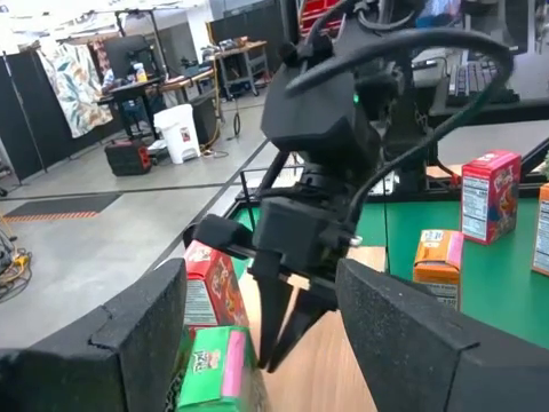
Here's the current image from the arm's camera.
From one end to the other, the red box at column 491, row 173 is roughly 14 cm.
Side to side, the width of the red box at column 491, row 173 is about 9 cm.
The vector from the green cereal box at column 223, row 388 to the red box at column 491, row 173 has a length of 48 cm.
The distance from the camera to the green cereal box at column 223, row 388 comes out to 23 cm.
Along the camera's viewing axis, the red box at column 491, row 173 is 51 cm out.
